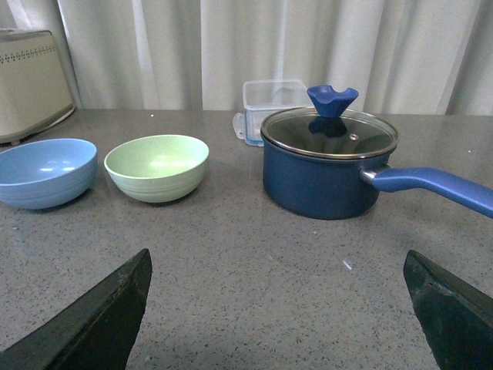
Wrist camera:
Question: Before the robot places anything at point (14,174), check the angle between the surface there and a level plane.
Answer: 58 degrees

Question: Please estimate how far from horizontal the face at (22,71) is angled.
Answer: 90 degrees

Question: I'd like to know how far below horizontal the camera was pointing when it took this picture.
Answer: 30 degrees

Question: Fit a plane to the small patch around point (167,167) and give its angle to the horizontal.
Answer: 39 degrees

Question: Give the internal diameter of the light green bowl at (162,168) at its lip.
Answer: 12.5 cm

